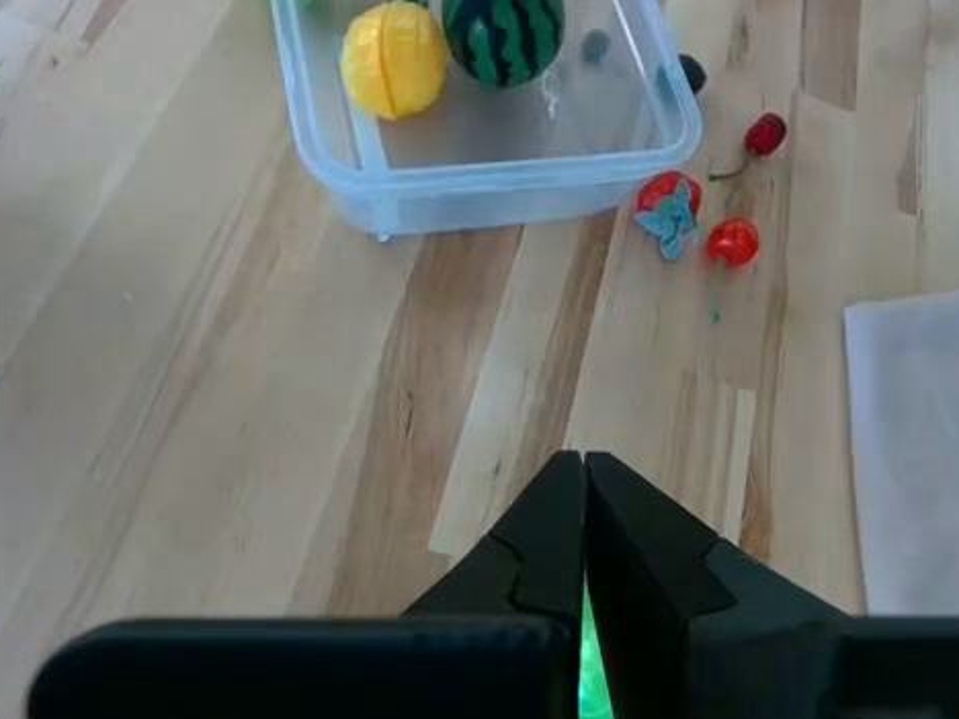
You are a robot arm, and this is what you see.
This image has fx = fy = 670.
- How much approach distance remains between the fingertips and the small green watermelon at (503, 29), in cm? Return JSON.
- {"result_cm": 23.1}
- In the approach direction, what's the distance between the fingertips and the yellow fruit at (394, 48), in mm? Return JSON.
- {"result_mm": 241}
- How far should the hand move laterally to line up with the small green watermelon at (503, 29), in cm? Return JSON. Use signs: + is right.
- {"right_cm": -2.5}
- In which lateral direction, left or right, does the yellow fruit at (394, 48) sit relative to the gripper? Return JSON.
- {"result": "left"}
